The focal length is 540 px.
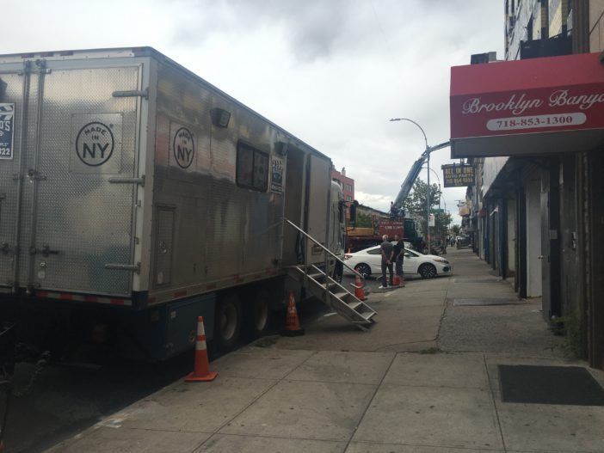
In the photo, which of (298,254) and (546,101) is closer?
(546,101)

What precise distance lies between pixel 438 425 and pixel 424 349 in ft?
9.90

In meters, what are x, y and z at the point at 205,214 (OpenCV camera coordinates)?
(-1.19, -0.15, 6.64)

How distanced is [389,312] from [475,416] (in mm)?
6460

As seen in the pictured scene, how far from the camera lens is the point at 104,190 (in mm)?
5473

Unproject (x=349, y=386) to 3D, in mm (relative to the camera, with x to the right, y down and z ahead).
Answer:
(517, 1733, 5859)

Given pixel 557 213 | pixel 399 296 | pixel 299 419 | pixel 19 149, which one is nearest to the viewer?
pixel 299 419

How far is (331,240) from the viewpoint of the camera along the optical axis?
43.2ft

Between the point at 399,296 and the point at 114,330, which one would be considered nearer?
the point at 114,330

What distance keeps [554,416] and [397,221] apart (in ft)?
86.9

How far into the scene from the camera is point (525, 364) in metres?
6.47

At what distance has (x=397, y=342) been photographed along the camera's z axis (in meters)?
8.15

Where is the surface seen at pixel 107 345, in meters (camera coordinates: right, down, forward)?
(-2.16, 1.32, 6.00)

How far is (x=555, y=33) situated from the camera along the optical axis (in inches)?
358

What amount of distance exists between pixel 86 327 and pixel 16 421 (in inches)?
48.3

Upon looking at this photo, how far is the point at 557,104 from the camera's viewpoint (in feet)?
18.7

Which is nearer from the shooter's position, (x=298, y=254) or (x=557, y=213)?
(x=557, y=213)

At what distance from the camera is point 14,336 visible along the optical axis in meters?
5.62

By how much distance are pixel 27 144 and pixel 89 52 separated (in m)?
1.19

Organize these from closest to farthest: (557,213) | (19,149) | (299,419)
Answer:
(299,419) → (19,149) → (557,213)

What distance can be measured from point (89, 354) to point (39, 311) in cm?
77

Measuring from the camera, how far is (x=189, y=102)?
6191 mm

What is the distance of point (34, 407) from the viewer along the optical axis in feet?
17.7
